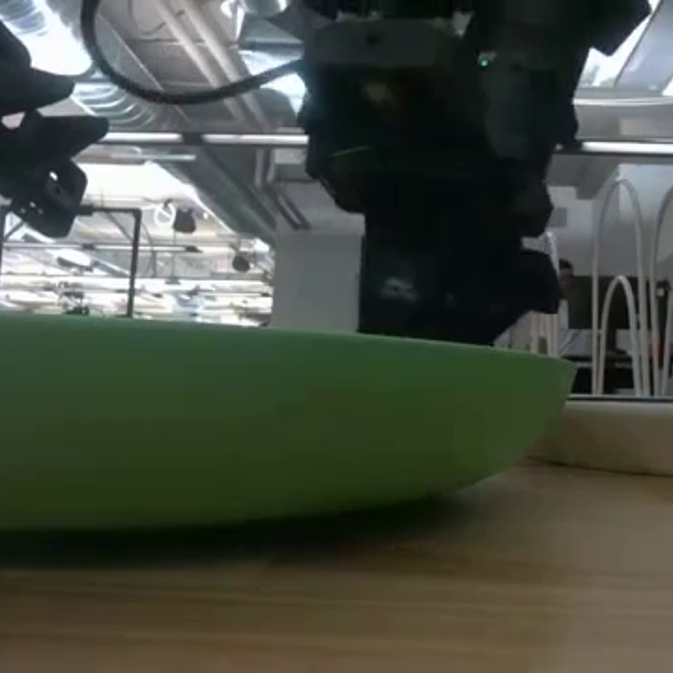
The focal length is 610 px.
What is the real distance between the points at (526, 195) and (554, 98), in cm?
4.2
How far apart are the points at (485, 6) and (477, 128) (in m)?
0.107
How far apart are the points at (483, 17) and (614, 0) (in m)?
0.065
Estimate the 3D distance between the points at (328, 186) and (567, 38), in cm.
12.5
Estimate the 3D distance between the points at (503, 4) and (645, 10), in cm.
7.2
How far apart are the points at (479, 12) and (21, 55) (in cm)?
32.7
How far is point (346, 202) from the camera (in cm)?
30.9
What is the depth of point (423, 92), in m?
0.172
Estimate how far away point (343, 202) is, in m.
0.308
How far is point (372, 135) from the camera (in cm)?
26.5
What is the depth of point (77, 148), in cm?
36.0
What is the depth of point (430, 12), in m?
0.278
